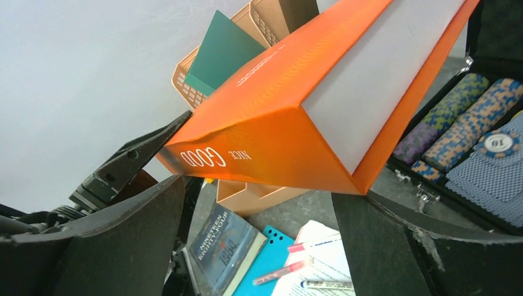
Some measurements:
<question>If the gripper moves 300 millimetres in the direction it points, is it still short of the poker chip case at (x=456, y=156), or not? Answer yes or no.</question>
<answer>No.</answer>
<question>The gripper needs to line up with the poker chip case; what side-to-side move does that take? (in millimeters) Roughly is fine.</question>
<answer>Right: 278 millimetres.</answer>
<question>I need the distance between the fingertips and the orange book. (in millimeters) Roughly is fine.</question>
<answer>70 millimetres.</answer>
